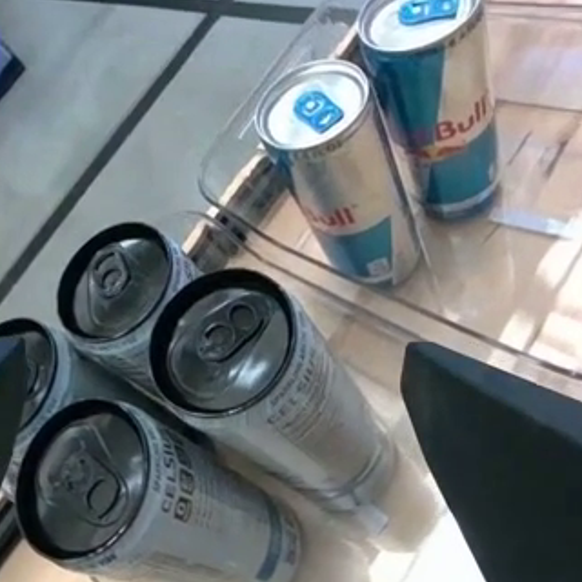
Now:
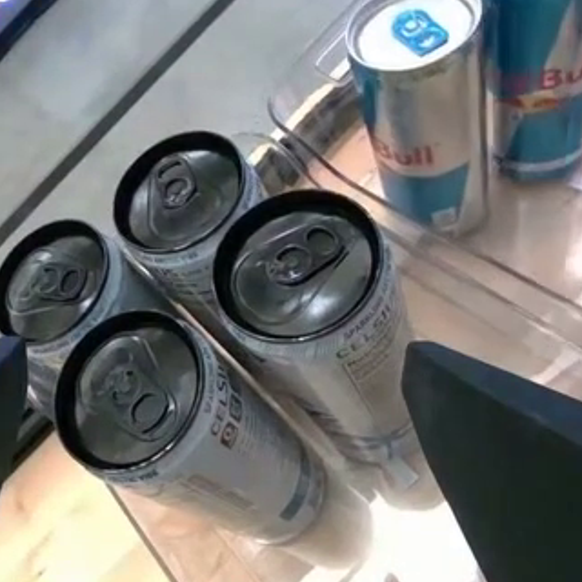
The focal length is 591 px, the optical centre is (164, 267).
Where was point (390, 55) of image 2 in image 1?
[295, 134]
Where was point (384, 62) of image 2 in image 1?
[292, 141]
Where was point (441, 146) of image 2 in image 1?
[358, 206]
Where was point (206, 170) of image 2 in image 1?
[137, 258]
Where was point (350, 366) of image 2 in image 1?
[285, 428]
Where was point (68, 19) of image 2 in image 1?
[27, 99]
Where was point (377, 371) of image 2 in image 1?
[315, 428]
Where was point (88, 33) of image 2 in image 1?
[48, 110]
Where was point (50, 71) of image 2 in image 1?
[15, 150]
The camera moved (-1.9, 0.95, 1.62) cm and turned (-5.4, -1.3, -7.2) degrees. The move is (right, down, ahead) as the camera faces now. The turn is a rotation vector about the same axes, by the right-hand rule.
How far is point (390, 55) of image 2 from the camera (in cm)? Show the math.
In image 1: (295, 134)
Lens distortion: small
With the camera's turn undone = (295, 134) rotated by (5.4, 1.3, 7.2) degrees = (332, 92)
Disparity in x = 332 - 390 = -58 px
Pixels from centre = 332 - 164 = 168 px
Depth = (focal length * move right - pixels from centre * move ahead) / disparity = (591 * (-1.9) - 168 * 1.62) / (-58) = (-1122.9 - 272.16) / (-58) = -1395.06 / (-58) = 24.1 cm
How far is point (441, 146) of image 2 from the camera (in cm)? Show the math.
In image 1: (358, 206)
Lens distortion: small
With the camera's turn undone = (358, 206) rotated by (5.4, 1.3, 7.2) degrees = (385, 175)
Disparity in x = 385 - 441 = -56 px
Pixels from centre = 385 - 164 = 221 px
Depth = (focal length * move right - pixels from centre * move ahead) / disparity = (591 * (-1.9) - 221 * 1.62) / (-56) = (-1122.9 - 358.02) / (-56) = -1480.92 / (-56) = 26.4 cm
